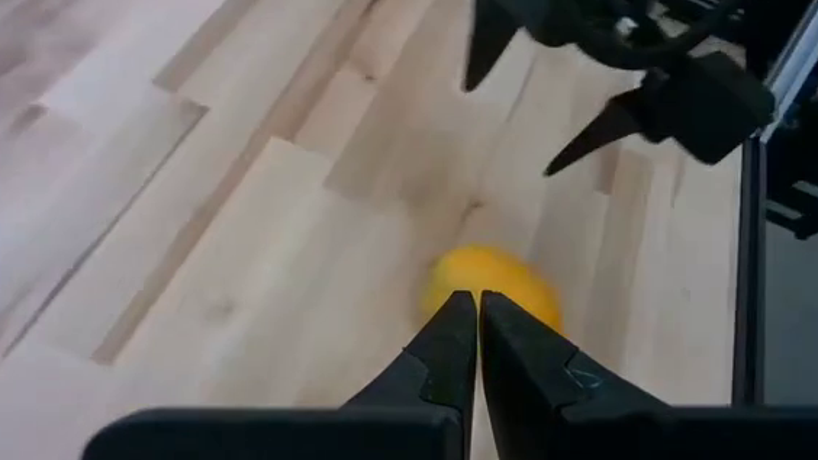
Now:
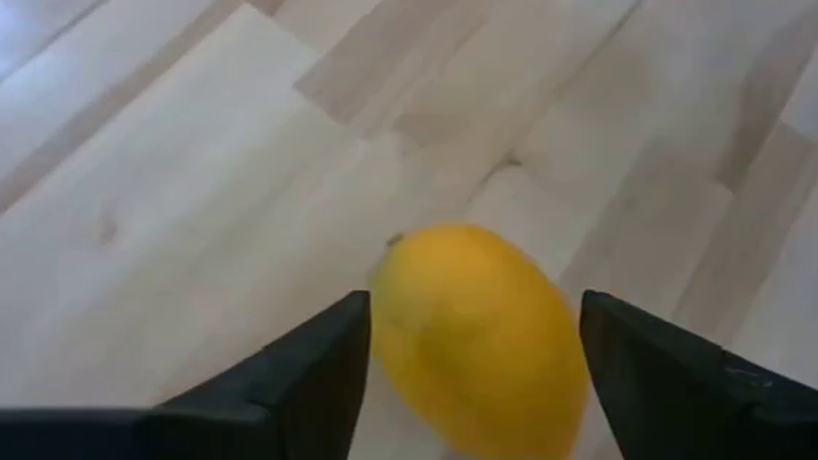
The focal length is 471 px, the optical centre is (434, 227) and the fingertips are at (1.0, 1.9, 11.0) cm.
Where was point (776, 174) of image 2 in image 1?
[629, 178]
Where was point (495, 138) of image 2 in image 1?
[460, 193]
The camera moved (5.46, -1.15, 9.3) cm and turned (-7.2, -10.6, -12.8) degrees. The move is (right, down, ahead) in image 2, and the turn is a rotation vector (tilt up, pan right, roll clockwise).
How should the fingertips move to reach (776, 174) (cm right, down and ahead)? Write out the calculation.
Match in image 1: (629, 178)
Lens distortion: small, but the shift is too small to rely on once the turn is undone
Depth ≈ 20.4 cm
Right of the camera ≈ 15.0 cm
Down from the camera ≈ -2.3 cm
Offset = (right, down, depth) − fingertips = (15.0, -2.3, 20.4) − (1.0, 1.9, 11.0) = (14.0, -4.2, 9.4) cm
Between the fingers? no
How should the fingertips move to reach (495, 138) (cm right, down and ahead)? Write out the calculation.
Match in image 1: (460, 193)
Lens distortion: small
With the camera's turn undone = (460, 193) rotated by (7.2, 10.6, 12.8) degrees = (564, 148)
Parallax in x = 564 − 495 = 69 px
Pixels from centre = 564 − 434 = 130 px
Depth = (focal length × move right − pixels from centre × move ahead) ÷ parallax = (471 × 5.46 − 130 × 9.3) ÷ 69 = (2571.66 − 1209) ÷ 69 = 1362.66 ÷ 69 = 19.7 cm
Right of the camera = (x − centre x) × depth ÷ focal length = (495 − 434) × 19.7 ÷ 471 = 2.6 cm
Down from the camera = (y − centre y) × depth ÷ focal length = (138 − 227) × 19.7 ÷ 471 = -3.7 cm
Offset = (right, down, depth) − fingertips = (2.6, -3.7, 19.7) − (1.0, 1.9, 11.0) = (1.6, -5.6, 8.7) cm
Between the fingers? no
